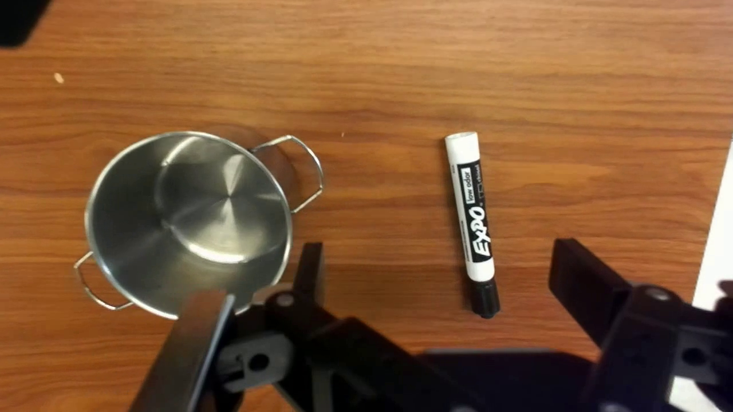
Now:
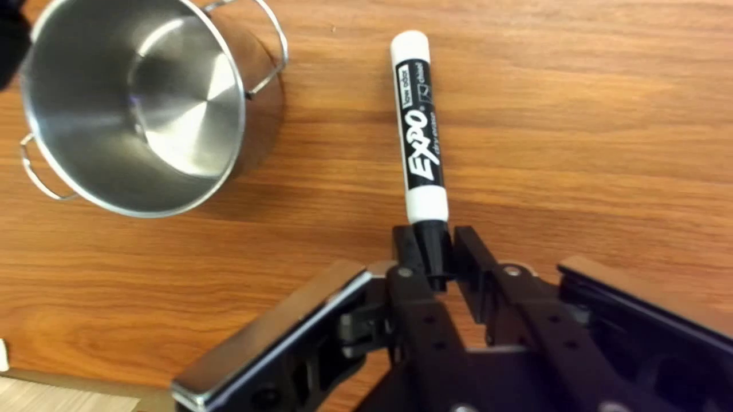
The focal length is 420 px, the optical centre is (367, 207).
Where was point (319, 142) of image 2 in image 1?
[331, 226]
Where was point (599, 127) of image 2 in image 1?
[557, 203]
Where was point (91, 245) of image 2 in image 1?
[115, 329]
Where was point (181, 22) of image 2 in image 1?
[203, 132]
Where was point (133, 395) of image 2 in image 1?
out of view
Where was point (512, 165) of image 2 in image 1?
[491, 235]
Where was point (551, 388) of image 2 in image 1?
on the gripper
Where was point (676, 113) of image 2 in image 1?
[612, 190]
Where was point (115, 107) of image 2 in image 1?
[148, 213]
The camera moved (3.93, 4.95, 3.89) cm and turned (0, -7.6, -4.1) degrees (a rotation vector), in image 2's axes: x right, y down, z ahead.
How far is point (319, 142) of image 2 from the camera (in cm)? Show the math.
Same point in image 1: (331, 226)
Lens distortion: small
With the camera's turn undone = (331, 226) rotated by (0, 7.6, 4.1) degrees = (386, 225)
Disparity in y = 225 − 142 = 83 px
Pixels from centre = 225 − 207 = 18 px
Depth = (focal length × move down − pixels from centre × move ahead) ÷ disparity = (420 × 4.95 − 18 × 3.89) ÷ 83 = (2079 − 70.02) ÷ 83 = 2008.98 ÷ 83 = 24.2 cm
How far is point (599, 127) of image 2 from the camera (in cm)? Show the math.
Same point in image 1: (557, 203)
Lens distortion: small
With the camera's turn undone = (557, 203) rotated by (0, 7.6, 4.1) degrees = (629, 219)
Disparity in y = 219 − 127 = 92 px
Pixels from centre = 219 − 207 = 12 px
Depth = (focal length × move down − pixels from centre × move ahead) ÷ disparity = (420 × 4.95 − 12 × 3.89) ÷ 92 = (2079 − 46.68) ÷ 92 = 2032.32 ÷ 92 = 22.1 cm
